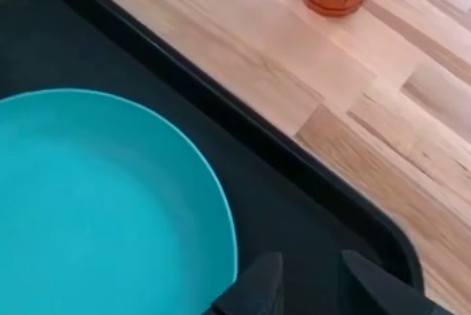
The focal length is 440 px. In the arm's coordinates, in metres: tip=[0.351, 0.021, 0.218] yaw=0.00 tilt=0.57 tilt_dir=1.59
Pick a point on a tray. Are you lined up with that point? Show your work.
Tray: pixel (19, 32)
Where the gripper would land: (291, 280)
Gap right in the picture ~ -0.228 m
Gap up in the picture ~ 0.204 m
Picture right, in the arm's axes = (cos(yaw), sin(yaw)) = (cos(0.00), sin(0.00)) = (1.000, 0.000)
Picture up, in the arm's axes = (-sin(yaw), cos(yaw)) = (0.000, 1.000)
Move = gap right * picture right + gap up * picture up = -0.228 * (1.000, 0.000) + 0.204 * (0.000, 1.000) = (-0.228, 0.204) m
New position = tip + move = (0.351, 0.021) + (-0.228, 0.204) = (0.123, 0.225) m
Length of the move = sqrt((-0.228)**2 + 0.204**2) = 0.306 m
Lined up (within 0.02 m)? 0.306 >= 0.02, so no
